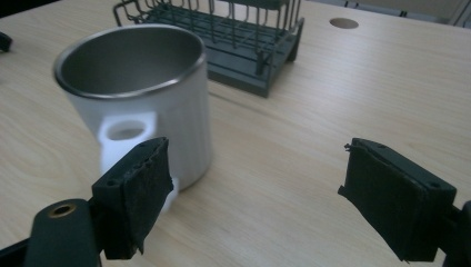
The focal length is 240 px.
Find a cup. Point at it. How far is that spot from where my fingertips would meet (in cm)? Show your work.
Where the fingertips would meet: pixel (254, 147), depth ≈ 11.2 cm
Cup: pixel (130, 73), depth ≈ 18.1 cm
Ahead = object depth - fingertip depth = 18.1 - 11.2 = 6.9 cm
Right of the fingertips ≈ -8.8 cm
Down from the fingertips ≈ -5.1 cm
Straight-line distance = √(ahead² + right² + down²) = √(6.9² + (-8.8)² + (-5.1)²) = 12.3 cm
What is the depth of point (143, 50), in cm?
18.1
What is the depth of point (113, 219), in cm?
6.4
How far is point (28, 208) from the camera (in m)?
0.185
